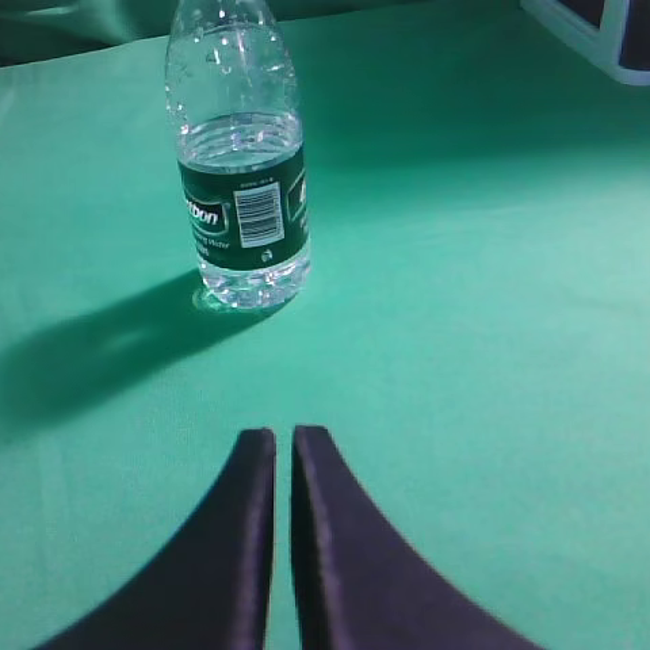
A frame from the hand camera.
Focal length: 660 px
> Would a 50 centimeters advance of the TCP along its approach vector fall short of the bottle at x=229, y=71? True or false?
False.
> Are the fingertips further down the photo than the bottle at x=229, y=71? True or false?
True.
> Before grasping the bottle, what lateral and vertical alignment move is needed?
2.2 centimeters to the left, 6.3 centimeters up.
